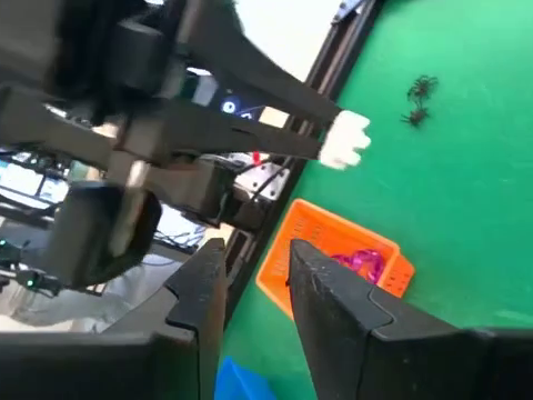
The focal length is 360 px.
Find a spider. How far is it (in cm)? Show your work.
Position in the image: (425, 82)
Edges: (414, 99), (430, 77)
Span in the image = sqrt((430 - 414)^2 + (99 - 77)^2) = 27 px
Actual span: about 2.9 cm
Distance = focal length * actual span / span in the image = 360 * 2.9 / 27 = 38.7 cm
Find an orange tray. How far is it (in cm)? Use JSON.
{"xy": [314, 226], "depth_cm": 43.7}
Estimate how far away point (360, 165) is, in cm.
44.3
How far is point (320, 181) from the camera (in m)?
0.49
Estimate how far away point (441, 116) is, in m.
0.38
